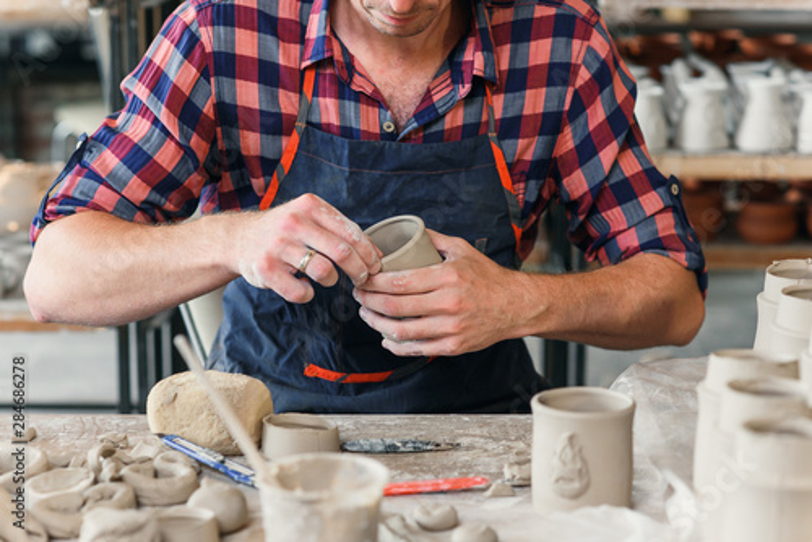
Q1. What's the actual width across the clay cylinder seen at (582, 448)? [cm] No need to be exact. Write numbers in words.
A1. nine centimetres

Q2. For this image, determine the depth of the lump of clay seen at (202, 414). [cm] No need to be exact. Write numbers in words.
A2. one hundred forty-nine centimetres

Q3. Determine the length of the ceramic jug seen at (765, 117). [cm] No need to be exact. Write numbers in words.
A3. fourteen centimetres

